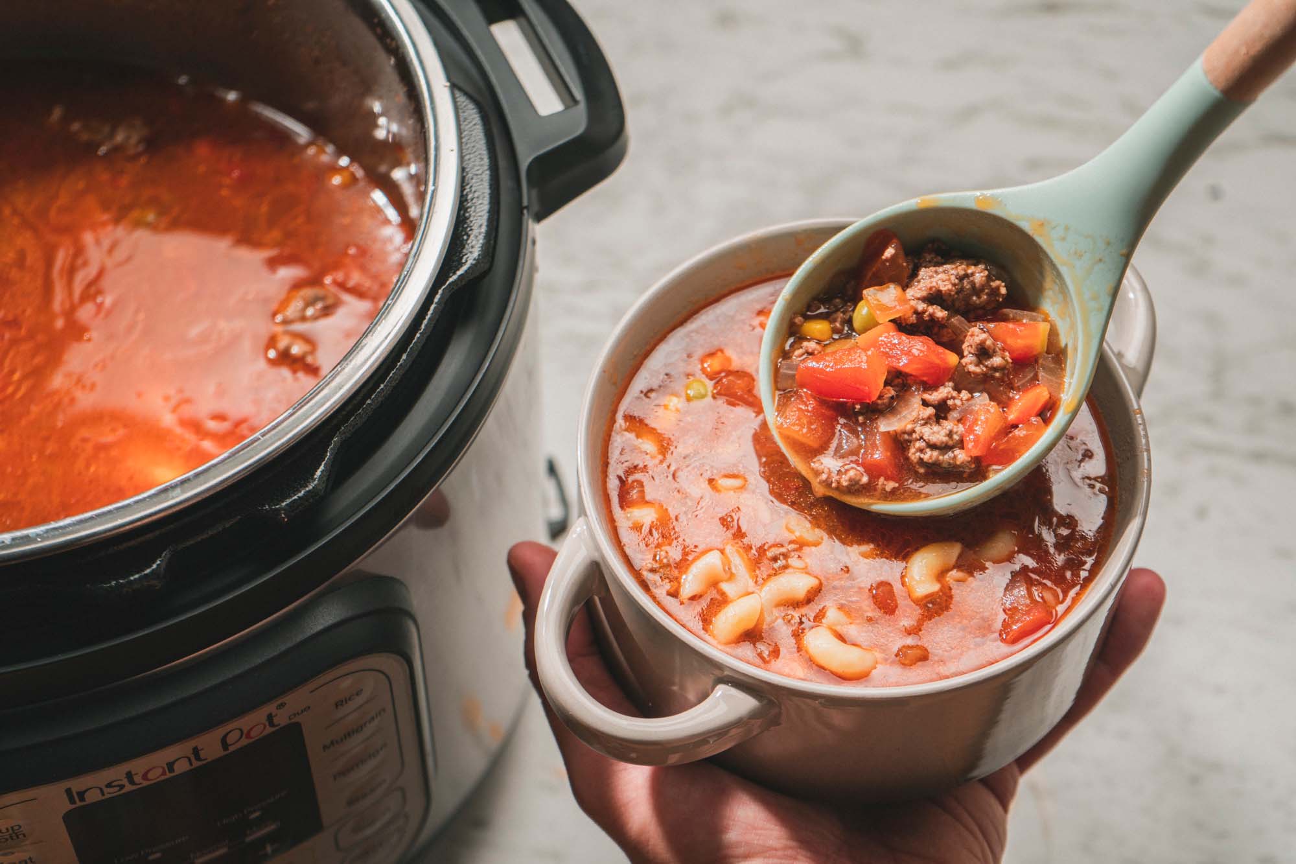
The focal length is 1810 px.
Quick one: the spot at pixel (x=78, y=242) or the spot at pixel (x=369, y=419), which is farther out from the camera? Tell me briefly.
The spot at pixel (x=78, y=242) is more distant.
Quick one: the diced tomato at (x=844, y=375) or the spot at pixel (x=338, y=59), which is farther out from the camera? Tell me briefly.
The spot at pixel (x=338, y=59) is more distant.
From the spot at pixel (x=251, y=645), how far is the bowl handle at (x=610, y=724)? Tell me briefly.
Around 3.3 inches, point to point.
camera to the bowl handle at (x=610, y=724) distance pls
Tell me briefly.
Depth: 15.3 inches.
From where this photo was taken, how far away is the spot at pixel (x=251, y=645)? Tell me briefly.
It's about 15.9 inches away.
Estimate how far the spot at pixel (x=369, y=419) lies from the diced tomato at (x=844, y=375) in the physical scene. Tell me briefly.
They're about 4.2 inches apart.
